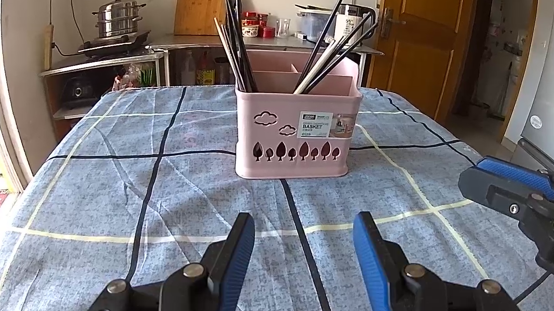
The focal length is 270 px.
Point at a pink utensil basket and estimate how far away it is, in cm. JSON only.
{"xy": [290, 136], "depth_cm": 31.3}
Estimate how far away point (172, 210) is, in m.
0.252
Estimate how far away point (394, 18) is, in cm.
137.8
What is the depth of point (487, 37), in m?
2.655
